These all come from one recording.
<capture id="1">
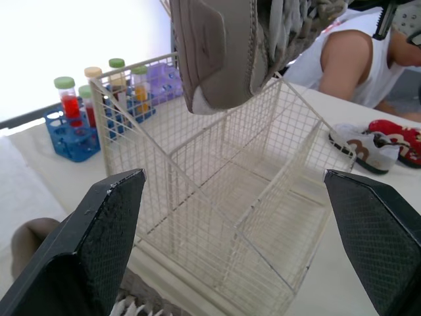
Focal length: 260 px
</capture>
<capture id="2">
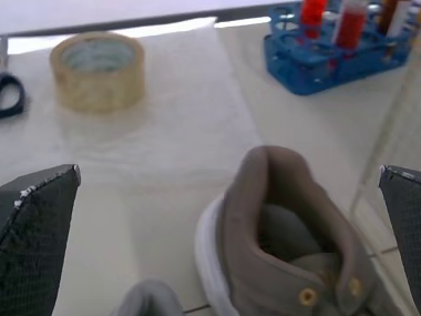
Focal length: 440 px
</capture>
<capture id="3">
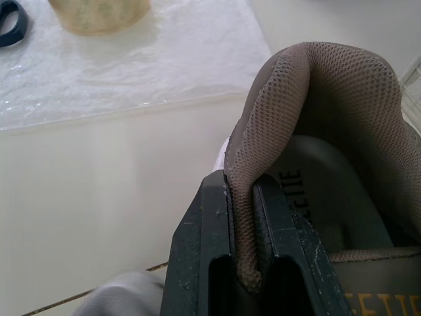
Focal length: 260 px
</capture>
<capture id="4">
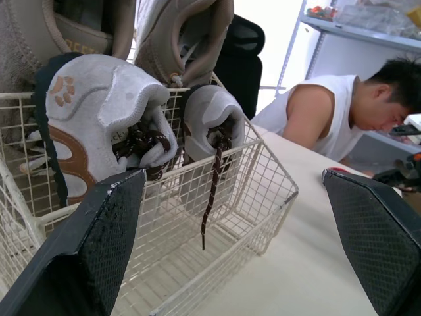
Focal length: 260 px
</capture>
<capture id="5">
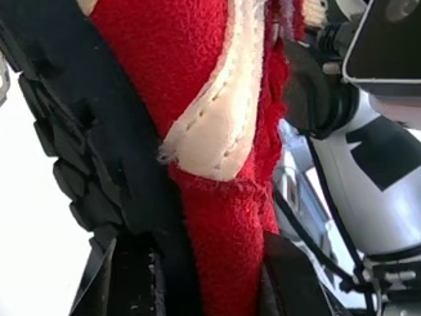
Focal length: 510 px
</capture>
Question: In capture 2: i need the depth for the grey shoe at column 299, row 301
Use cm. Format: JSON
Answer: {"answer_cm": 22.0}

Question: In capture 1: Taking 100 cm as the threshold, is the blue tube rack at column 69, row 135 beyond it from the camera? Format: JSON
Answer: {"answer": false}

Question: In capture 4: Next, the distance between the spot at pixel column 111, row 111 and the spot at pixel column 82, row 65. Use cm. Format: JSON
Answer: {"answer_cm": 3.3}

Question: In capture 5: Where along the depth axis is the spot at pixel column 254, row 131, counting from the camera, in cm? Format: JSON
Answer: {"answer_cm": 7.7}

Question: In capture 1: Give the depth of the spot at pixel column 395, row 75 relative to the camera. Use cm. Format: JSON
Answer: {"answer_cm": 91.8}

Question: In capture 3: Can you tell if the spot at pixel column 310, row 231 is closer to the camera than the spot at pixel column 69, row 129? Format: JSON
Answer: {"answer": true}

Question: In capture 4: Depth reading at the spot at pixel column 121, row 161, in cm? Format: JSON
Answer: {"answer_cm": 15.7}

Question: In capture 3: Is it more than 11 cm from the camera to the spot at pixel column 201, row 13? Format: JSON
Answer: {"answer": true}

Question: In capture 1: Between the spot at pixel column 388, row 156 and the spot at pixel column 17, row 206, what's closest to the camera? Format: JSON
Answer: {"answer": "spot at pixel column 17, row 206"}

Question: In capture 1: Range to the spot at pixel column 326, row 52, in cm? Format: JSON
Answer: {"answer_cm": 86.4}

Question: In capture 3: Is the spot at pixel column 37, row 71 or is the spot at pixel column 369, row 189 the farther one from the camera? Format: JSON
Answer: {"answer": "spot at pixel column 37, row 71"}

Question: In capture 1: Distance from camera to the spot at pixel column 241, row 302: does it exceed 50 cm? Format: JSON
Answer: {"answer": false}

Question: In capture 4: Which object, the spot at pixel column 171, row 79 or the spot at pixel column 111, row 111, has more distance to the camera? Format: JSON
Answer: {"answer": "spot at pixel column 171, row 79"}

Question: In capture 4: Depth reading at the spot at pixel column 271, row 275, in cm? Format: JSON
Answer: {"answer_cm": 32.2}

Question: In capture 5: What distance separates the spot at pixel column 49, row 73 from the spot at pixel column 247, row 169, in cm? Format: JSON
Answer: {"answer_cm": 3.2}

